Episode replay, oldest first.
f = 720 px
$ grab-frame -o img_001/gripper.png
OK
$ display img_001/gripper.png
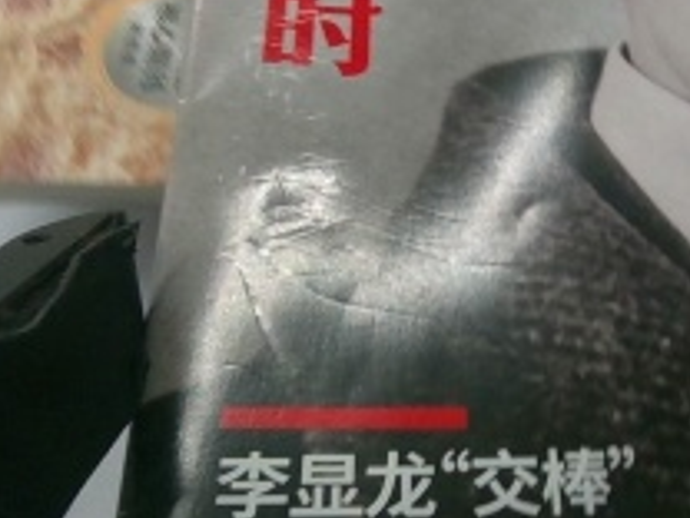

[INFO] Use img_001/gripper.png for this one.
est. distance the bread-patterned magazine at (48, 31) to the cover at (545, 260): 3.5 in.
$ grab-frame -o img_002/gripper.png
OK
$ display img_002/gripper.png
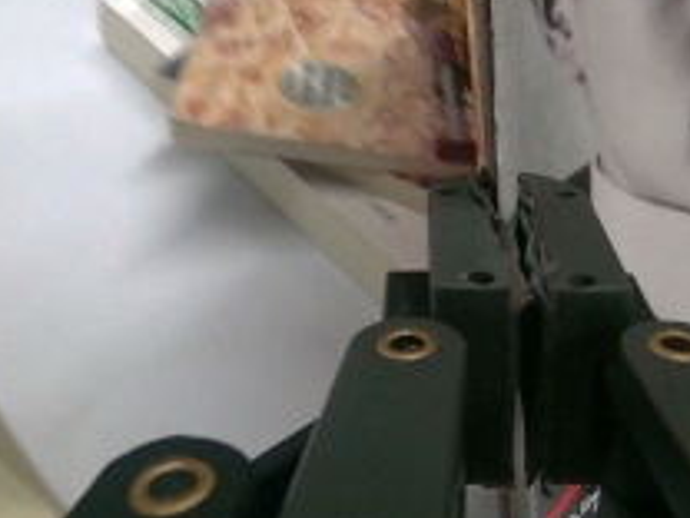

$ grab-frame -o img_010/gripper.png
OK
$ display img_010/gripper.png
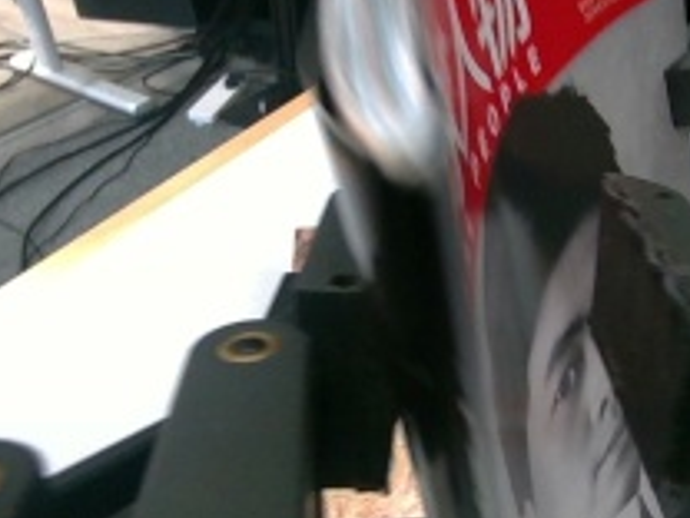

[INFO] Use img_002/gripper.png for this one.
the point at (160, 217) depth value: 8.2 in.
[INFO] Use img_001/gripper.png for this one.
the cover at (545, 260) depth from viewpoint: 3.6 in.
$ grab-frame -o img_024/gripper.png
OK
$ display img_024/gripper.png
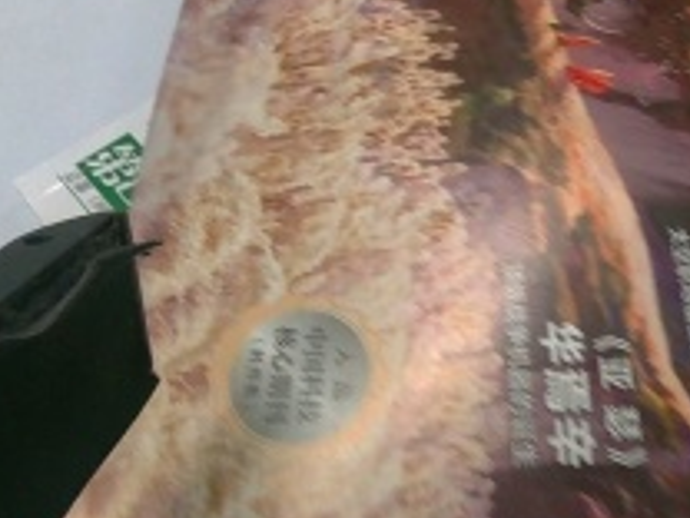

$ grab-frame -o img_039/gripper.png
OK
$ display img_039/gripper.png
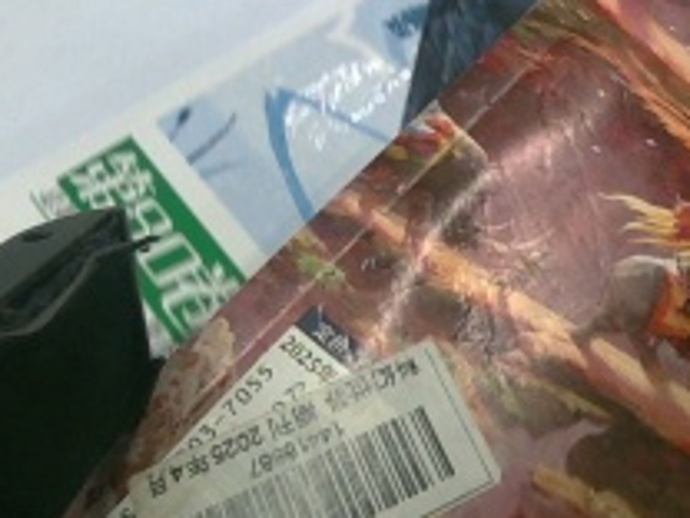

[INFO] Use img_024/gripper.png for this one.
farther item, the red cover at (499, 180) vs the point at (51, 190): The point at (51, 190).
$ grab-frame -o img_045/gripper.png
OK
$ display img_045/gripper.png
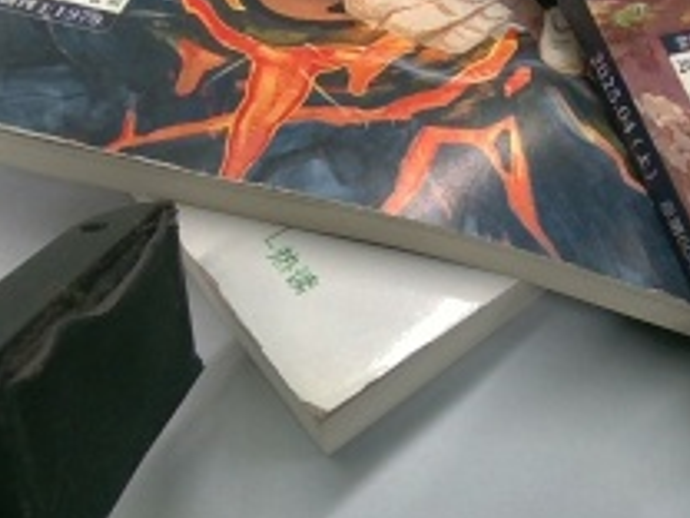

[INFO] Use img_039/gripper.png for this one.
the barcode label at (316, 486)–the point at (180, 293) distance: 1.7 in.
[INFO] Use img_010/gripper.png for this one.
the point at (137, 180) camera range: 67.4 in.
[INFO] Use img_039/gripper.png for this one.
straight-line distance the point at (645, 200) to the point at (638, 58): 1.0 in.
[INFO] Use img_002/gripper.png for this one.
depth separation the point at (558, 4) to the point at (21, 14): 5.0 in.
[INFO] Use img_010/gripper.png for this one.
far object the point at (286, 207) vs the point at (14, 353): The point at (286, 207).
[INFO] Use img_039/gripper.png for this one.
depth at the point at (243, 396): 3.5 in.
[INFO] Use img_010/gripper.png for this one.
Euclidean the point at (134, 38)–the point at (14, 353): 80.5 in.
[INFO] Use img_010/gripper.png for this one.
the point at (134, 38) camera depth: 89.4 in.
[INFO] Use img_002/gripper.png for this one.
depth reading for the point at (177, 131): 7.3 in.
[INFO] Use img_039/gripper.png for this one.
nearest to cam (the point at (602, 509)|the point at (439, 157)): The point at (602, 509).
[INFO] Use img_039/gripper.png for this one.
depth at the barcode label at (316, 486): 3.3 in.
